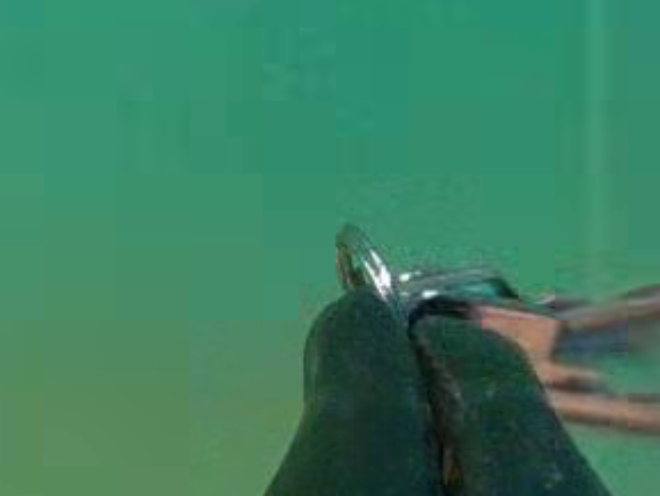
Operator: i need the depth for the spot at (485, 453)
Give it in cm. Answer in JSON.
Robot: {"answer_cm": 6.8}
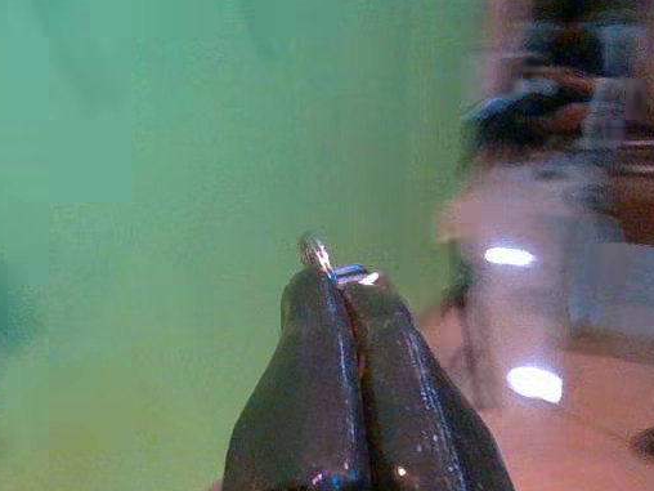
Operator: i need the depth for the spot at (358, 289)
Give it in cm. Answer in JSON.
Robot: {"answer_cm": 8.7}
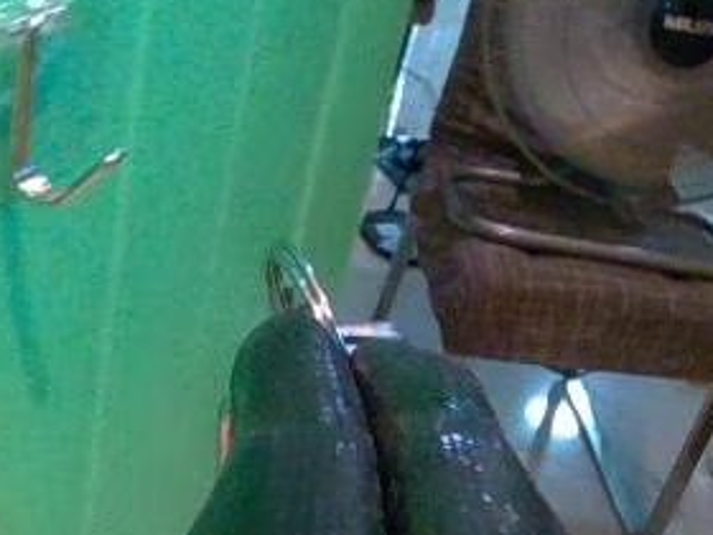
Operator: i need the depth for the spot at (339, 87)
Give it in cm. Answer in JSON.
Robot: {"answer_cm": 31.4}
